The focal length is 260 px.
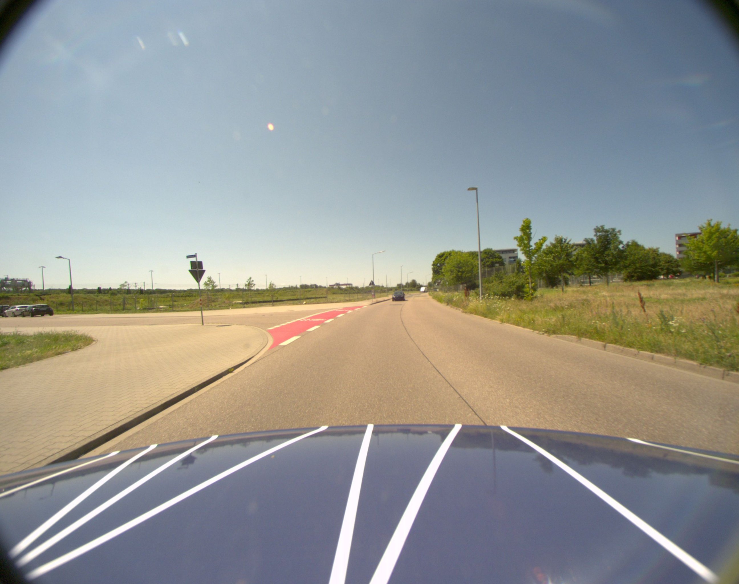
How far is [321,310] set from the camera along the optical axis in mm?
22842

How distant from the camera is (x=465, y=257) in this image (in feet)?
185

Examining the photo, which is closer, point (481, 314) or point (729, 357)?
point (729, 357)

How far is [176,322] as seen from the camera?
57.6ft

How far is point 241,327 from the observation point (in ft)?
44.2

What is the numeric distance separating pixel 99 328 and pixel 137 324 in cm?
199

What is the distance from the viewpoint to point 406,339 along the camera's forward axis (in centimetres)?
905

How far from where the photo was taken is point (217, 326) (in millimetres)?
14219

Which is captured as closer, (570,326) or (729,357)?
(729,357)

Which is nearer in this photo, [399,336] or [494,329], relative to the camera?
[399,336]

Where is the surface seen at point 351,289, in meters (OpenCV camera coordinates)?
(-3.15, -0.96, 42.59)

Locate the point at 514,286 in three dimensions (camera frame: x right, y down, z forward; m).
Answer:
(10.21, -0.58, 18.45)

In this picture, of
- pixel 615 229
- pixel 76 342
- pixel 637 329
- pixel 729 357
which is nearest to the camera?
pixel 729 357

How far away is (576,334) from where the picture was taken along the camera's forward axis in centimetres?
728

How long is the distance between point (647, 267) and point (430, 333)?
73.2 meters

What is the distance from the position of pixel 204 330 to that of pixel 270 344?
5.99 metres

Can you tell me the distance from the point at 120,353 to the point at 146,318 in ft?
63.6

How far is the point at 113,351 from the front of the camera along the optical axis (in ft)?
26.3

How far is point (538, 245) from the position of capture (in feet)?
48.3

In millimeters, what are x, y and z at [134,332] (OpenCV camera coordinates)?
(-11571, 1859, 12727)

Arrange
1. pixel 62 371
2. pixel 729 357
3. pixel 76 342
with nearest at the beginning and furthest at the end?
pixel 729 357 → pixel 62 371 → pixel 76 342

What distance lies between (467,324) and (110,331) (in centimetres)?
1846

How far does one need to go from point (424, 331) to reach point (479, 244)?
9580mm
